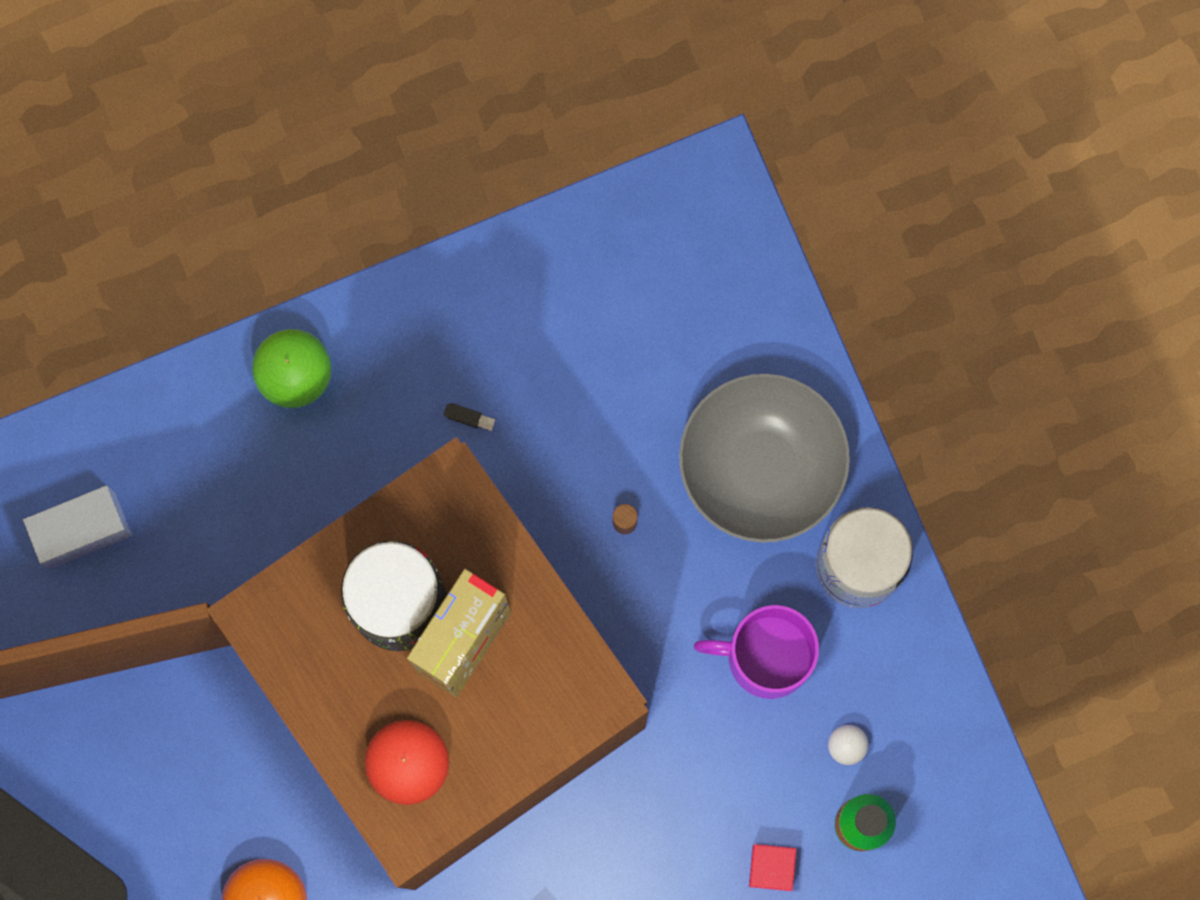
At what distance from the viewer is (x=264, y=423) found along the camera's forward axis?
3.285 metres

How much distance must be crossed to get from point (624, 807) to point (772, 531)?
31.3 centimetres

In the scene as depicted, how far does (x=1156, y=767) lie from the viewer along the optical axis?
13.545ft

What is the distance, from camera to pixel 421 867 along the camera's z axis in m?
2.941

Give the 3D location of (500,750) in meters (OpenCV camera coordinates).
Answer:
(-0.091, 0.275, 2.956)

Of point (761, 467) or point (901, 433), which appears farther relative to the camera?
point (901, 433)

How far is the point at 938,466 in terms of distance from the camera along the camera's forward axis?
418.5cm

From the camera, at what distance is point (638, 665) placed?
3.249 m

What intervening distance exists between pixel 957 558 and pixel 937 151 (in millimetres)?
537

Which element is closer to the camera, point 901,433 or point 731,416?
point 731,416

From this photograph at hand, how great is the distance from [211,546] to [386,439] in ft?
0.679

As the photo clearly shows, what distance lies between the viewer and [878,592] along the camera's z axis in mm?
3138

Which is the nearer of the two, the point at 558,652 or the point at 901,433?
the point at 558,652

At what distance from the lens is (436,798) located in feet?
9.679

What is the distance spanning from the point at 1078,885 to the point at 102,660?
987 mm

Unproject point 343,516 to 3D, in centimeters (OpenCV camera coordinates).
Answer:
(-23.7, 6.1, 298.7)

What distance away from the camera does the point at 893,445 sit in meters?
4.189
